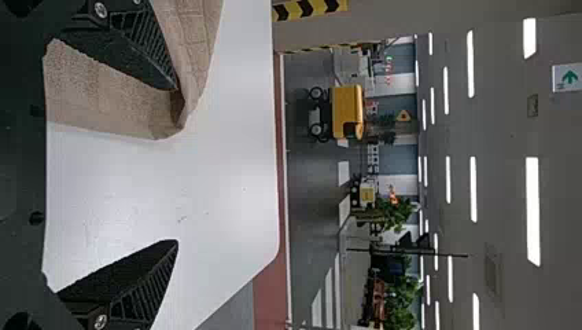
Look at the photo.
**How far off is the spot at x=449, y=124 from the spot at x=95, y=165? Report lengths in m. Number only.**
8.79

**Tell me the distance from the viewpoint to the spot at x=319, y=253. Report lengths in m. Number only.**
4.69

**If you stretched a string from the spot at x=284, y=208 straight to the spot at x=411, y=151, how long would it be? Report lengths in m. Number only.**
10.78

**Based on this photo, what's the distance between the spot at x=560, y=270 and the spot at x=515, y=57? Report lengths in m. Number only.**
2.64

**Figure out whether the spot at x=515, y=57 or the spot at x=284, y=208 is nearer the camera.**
spot at x=284, y=208

